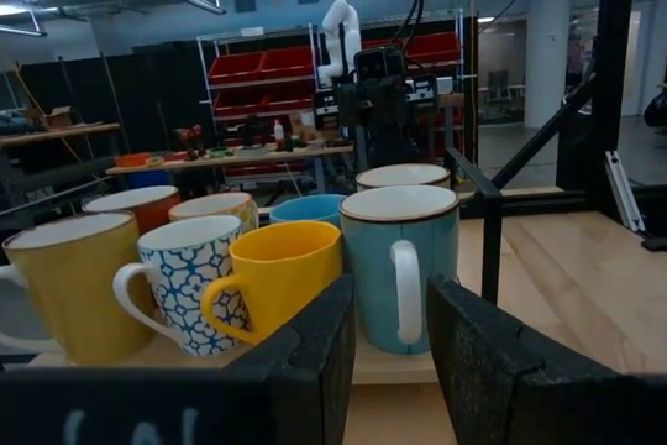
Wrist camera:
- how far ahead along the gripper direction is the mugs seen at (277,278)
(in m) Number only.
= 0.156
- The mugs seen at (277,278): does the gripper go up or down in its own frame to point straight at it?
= down
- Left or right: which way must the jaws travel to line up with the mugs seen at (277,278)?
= left
